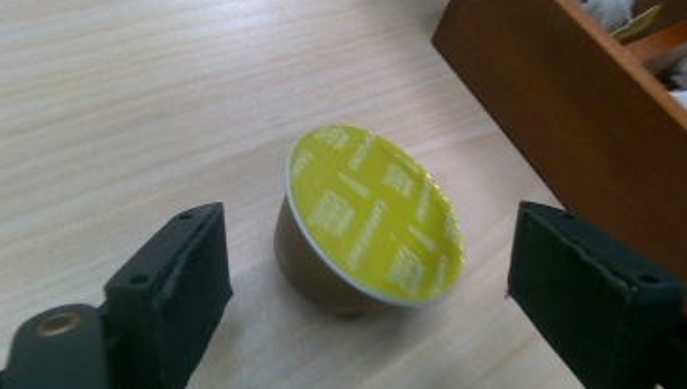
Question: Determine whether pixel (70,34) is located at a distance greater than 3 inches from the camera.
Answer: yes

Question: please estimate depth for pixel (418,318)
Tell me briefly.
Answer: Pixel (418,318) appears at a camera distance of 5.1 inches.

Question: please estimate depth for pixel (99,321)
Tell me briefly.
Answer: In camera coordinates, pixel (99,321) has a depth of 2.4 inches.

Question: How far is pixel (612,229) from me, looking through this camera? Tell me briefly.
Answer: Pixel (612,229) lies at roughly 5.7 inches from the camera.

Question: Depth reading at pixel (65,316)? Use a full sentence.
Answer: The distance between the camera and pixel (65,316) comes out to 2.4 inches.

